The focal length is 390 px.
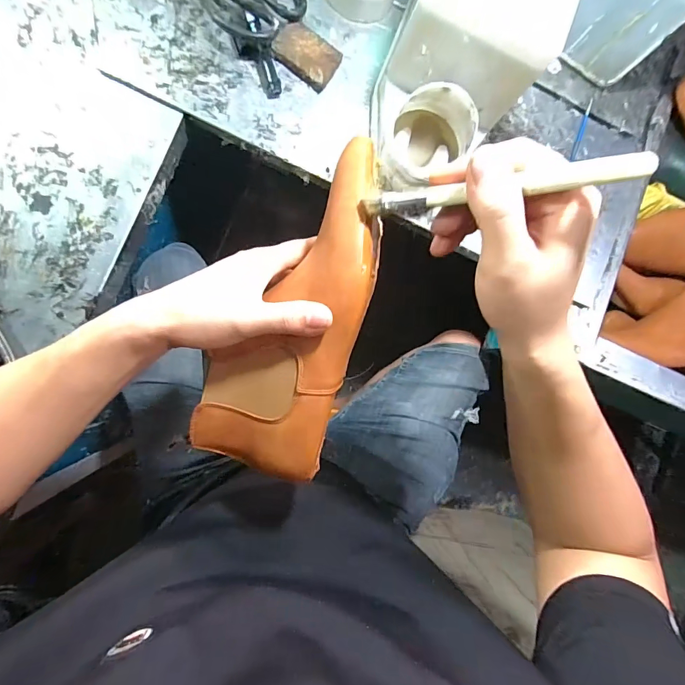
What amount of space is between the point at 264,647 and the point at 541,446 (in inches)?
9.66

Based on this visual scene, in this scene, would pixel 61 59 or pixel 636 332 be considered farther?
pixel 636 332

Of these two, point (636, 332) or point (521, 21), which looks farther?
point (636, 332)

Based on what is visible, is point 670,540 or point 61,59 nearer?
point 61,59

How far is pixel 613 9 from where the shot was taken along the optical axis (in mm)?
474

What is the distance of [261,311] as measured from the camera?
0.275 m

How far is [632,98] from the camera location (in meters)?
0.554

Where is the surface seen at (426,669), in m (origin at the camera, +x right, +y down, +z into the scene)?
(0.054, 0.210, 0.244)

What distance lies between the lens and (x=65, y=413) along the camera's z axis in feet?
0.959

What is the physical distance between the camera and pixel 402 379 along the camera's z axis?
689 mm

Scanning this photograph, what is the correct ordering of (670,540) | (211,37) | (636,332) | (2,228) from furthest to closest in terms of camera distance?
1. (670,540)
2. (636,332)
3. (211,37)
4. (2,228)

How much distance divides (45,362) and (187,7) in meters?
0.421

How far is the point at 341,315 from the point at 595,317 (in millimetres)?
432

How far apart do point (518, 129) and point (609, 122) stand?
0.463 feet

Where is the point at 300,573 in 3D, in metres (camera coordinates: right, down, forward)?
(-0.036, 0.199, 0.327)

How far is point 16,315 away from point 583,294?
26.77 inches

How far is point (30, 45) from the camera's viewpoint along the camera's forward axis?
41.3 centimetres

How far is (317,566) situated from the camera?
0.340 m

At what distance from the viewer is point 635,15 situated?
47.0cm

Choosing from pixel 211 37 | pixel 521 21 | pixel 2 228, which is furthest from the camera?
pixel 211 37

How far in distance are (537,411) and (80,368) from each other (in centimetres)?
33.6

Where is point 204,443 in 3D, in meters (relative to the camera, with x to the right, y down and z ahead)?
(-0.119, 0.087, 0.329)

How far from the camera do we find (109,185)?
0.418 meters
